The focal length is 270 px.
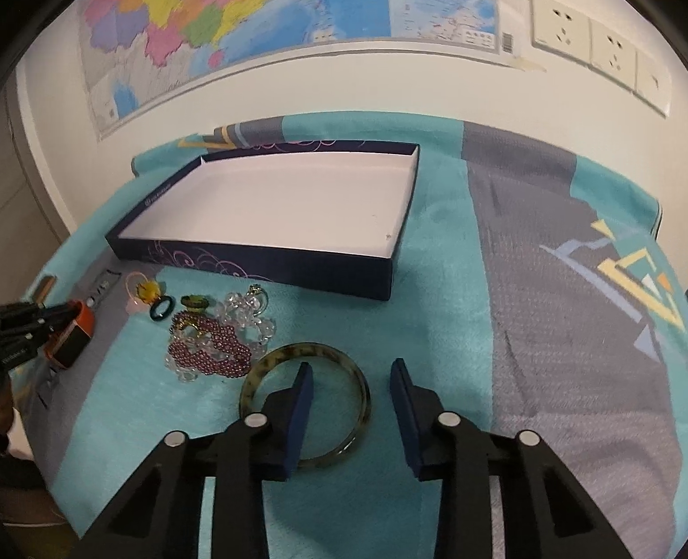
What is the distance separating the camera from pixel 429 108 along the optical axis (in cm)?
29.8

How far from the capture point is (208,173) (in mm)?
330

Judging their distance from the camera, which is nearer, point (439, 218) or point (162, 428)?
point (162, 428)

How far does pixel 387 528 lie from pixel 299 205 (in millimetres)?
236

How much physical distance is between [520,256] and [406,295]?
9.6 centimetres

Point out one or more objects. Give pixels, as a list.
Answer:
- mottled green bangle (362,395)
- map (215,39)
- dark ring (162,308)

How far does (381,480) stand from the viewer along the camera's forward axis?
8.8 centimetres

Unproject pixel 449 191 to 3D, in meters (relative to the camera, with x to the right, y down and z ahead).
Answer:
(0.096, -0.083, 0.231)

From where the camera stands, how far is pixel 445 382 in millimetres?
116

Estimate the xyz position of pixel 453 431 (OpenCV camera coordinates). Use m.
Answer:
(0.032, 0.043, 0.065)

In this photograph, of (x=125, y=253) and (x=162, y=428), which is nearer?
(x=162, y=428)

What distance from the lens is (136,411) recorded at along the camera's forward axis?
0.375ft

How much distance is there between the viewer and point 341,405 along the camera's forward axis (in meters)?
0.12

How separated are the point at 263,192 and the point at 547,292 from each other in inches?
10.44

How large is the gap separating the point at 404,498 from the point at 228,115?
1.719 feet

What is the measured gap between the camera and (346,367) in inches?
4.86

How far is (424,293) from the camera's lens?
0.508 feet
